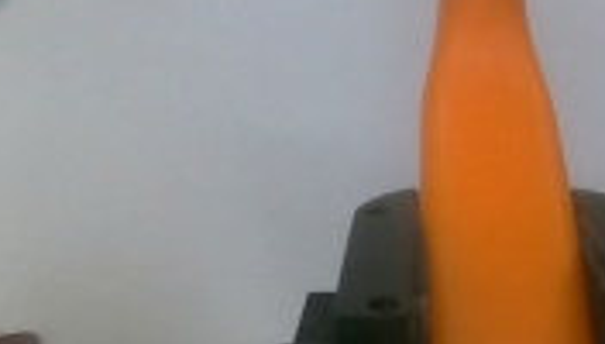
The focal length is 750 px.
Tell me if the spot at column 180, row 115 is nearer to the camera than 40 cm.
yes
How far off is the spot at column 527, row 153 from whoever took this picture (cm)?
The spot at column 527, row 153 sits about 8.6 cm away.
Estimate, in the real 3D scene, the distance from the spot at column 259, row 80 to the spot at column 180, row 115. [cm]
It's about 2.8 cm.
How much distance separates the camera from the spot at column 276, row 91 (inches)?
I'd estimate 9.8 in.
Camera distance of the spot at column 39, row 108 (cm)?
Depth: 25.7 cm.
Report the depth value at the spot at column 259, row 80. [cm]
About 25.2 cm.
